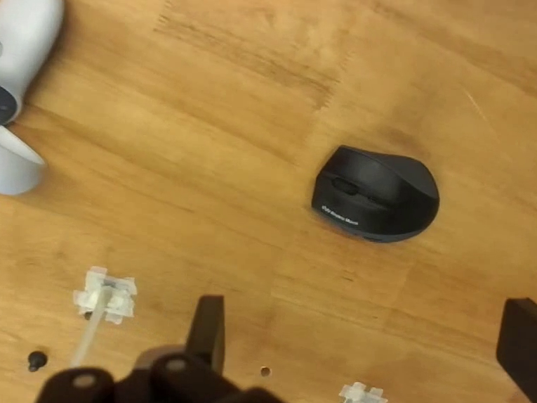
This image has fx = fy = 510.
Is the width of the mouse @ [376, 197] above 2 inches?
yes

